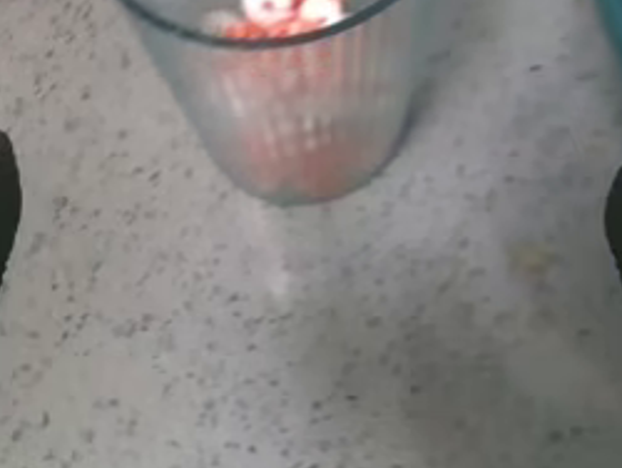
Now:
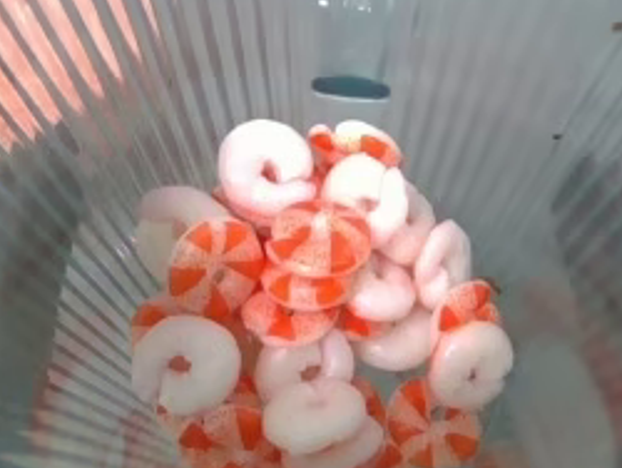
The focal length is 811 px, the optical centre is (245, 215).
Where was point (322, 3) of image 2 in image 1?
out of view
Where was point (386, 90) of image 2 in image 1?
out of view
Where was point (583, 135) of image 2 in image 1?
out of view
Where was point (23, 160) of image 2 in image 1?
out of view
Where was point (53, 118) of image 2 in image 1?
out of view
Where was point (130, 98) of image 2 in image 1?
out of view
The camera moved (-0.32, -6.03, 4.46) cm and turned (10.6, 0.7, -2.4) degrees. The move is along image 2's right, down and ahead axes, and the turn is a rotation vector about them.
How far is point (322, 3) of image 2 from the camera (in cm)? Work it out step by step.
Match in image 1: out of view, so can't triangulate
Depth by eye ≈ 14.1 cm
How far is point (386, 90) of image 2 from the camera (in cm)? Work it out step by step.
Match in image 1: out of view, so can't triangulate
Depth by eye ≈ 14.9 cm
